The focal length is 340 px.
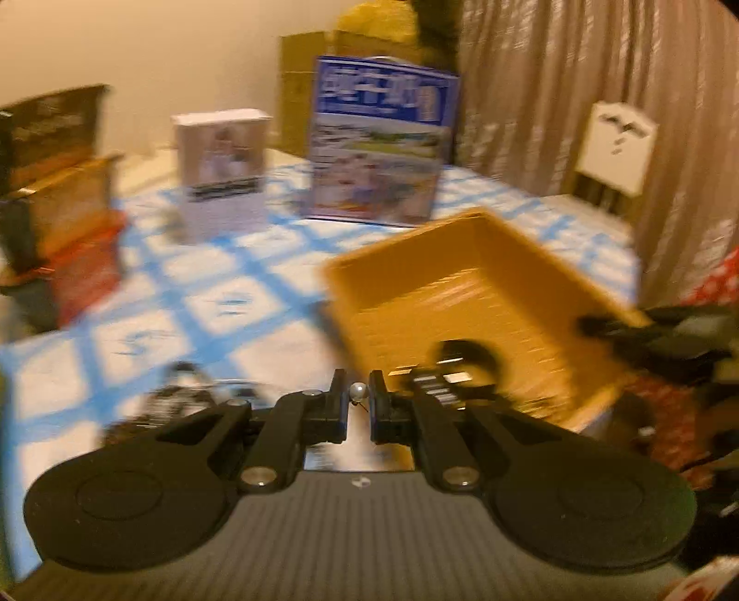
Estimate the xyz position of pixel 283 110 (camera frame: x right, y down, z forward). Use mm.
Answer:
(-245, -580, 967)

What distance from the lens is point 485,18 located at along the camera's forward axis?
54.84 inches

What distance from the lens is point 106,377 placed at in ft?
0.82

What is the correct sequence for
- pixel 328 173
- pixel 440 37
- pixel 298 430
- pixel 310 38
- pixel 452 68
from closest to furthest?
1. pixel 298 430
2. pixel 328 173
3. pixel 310 38
4. pixel 440 37
5. pixel 452 68

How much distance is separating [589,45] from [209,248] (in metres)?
1.87

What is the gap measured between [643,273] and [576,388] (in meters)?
1.62

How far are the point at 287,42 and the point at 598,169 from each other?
141.3cm

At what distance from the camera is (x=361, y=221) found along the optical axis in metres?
0.59

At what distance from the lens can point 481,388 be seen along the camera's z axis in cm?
25.2

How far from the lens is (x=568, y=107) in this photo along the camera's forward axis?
1.30 metres

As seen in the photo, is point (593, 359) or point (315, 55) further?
point (315, 55)

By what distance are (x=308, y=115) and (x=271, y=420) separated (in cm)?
99.8

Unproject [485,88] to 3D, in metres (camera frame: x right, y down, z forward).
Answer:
(0.703, -1.150, 1.596)

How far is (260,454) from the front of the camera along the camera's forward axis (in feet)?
0.22

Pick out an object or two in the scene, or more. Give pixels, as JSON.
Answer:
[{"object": "small pearl bead", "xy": [358, 391]}]

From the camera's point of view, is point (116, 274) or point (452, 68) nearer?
point (116, 274)

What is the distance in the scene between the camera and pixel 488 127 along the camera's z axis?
1.69 metres

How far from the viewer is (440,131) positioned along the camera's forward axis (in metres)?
0.50
